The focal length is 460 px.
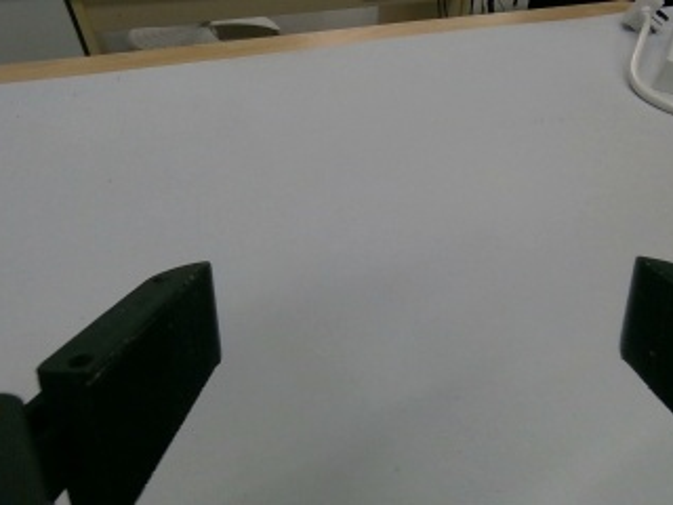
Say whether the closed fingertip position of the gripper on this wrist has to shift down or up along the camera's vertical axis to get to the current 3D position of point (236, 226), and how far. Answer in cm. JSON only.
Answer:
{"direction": "up", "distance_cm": 2.0}

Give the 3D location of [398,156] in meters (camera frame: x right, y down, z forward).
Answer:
(0.038, -0.057, 0.273)

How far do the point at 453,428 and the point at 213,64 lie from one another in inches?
12.92

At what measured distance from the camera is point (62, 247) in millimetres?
216

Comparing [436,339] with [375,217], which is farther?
[375,217]

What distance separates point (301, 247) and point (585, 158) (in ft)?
0.623

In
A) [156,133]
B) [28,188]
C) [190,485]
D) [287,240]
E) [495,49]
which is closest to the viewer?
[190,485]

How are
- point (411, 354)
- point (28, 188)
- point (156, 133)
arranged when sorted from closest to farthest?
point (411, 354), point (28, 188), point (156, 133)

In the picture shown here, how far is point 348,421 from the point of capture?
0.154 metres

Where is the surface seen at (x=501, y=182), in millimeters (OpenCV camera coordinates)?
(95, -40, 254)

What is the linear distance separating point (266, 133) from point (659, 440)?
0.825 feet

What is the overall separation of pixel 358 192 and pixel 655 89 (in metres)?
0.283

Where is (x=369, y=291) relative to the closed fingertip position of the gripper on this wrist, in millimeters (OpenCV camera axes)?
(-4, 9, 83)

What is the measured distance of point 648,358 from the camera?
3.39 inches

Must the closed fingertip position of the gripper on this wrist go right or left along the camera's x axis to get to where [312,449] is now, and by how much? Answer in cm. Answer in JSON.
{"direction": "left", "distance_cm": 2.6}

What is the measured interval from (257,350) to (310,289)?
1.40 inches

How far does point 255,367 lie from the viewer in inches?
6.68

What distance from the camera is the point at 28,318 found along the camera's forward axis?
18.7 cm

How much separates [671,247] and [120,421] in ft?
0.817

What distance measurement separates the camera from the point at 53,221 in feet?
0.749

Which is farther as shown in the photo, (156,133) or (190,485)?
(156,133)

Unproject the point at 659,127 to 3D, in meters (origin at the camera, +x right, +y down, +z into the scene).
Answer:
(0.229, -0.089, 0.305)

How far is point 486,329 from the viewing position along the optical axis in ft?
0.592

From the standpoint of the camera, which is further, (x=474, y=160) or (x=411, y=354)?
(x=474, y=160)

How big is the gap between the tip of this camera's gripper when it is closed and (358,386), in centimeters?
6.6

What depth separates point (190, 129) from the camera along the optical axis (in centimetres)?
29.2

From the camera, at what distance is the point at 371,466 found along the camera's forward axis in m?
0.143
